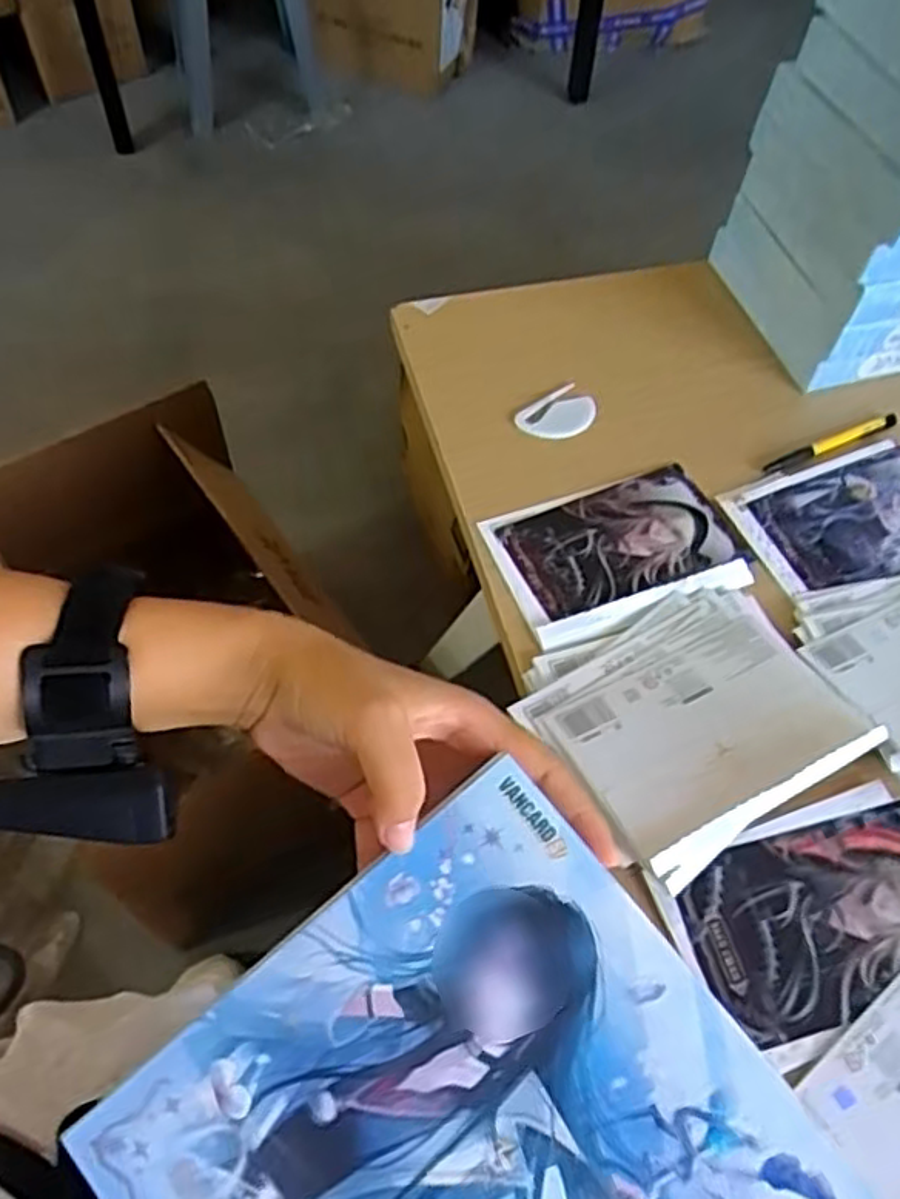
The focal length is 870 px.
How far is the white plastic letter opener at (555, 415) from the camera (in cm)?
74.2
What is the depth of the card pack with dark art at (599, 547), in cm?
66.9
